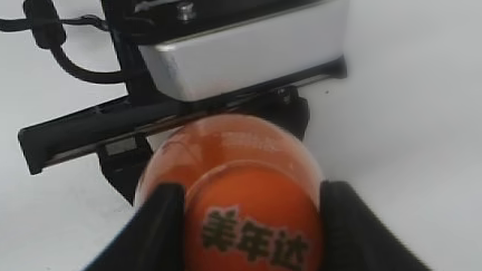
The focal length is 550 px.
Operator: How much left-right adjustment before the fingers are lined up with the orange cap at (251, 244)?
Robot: 0.1 centimeters left
